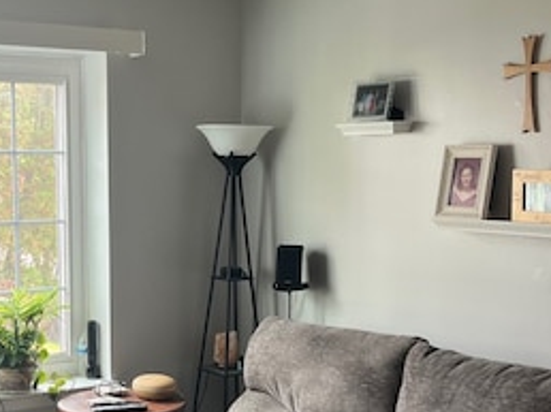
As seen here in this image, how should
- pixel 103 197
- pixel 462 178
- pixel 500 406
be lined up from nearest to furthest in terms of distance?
pixel 500 406 → pixel 462 178 → pixel 103 197

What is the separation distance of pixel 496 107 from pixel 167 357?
1849 millimetres

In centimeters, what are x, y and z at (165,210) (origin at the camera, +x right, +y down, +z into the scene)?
(-48, 2, 458)

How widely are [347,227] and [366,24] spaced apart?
0.79 meters

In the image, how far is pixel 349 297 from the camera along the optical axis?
14.0 feet

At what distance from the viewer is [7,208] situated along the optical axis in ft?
14.4

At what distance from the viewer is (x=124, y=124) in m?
4.45

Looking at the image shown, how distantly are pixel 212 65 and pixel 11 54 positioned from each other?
0.89 m

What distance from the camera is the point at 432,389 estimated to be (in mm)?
3368

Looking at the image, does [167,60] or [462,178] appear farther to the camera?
[167,60]

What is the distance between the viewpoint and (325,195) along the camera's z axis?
4.36 metres

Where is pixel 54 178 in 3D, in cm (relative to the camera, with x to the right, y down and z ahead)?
(-96, -12, 454)

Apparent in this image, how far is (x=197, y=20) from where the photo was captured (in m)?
4.66

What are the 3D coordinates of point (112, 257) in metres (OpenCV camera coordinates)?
(-0.70, 0.22, 4.44)

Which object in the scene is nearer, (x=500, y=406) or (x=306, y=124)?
(x=500, y=406)

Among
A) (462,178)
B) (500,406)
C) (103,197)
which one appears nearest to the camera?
(500,406)

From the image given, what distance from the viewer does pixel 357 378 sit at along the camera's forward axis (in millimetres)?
3597

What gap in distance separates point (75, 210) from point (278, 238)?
898 millimetres

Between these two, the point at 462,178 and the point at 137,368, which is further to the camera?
the point at 137,368

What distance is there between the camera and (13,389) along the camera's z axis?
4158 mm

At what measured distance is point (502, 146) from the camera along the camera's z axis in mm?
3655

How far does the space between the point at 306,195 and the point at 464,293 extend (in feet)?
3.08

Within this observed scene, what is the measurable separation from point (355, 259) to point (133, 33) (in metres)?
1.28
